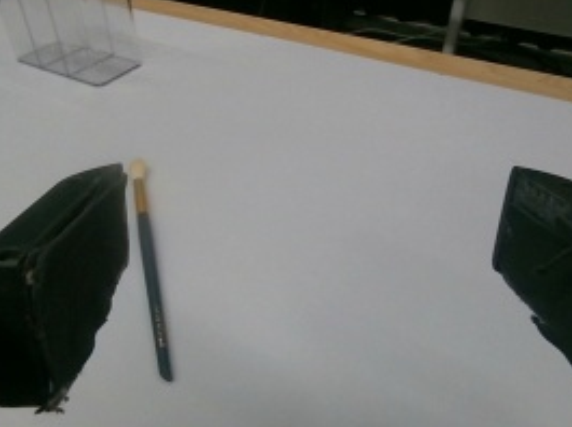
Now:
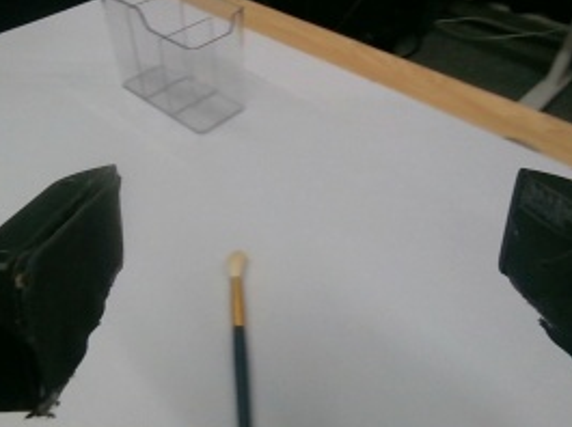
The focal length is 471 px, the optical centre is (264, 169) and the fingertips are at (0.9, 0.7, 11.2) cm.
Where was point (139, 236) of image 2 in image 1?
[52, 176]
